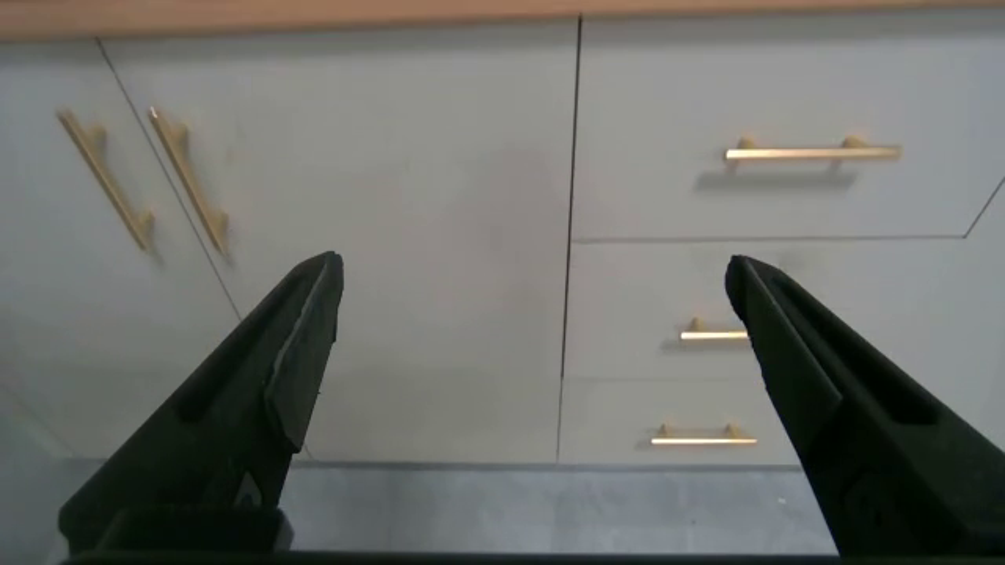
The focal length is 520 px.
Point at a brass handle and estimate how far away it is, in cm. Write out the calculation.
Position in the image: (173, 134)
Endpoints: (165, 118), (227, 242)
Size in pixels = √((227 - 165)² + (242 - 118)²) = 139 px
True size ≈ 13.2 cm
Distance from the camera = focal length × true size / size in pixels = 520 × 13.2 / 139 = 49.4 cm
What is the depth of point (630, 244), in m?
0.523
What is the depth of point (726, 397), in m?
0.684
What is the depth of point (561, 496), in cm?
85.0
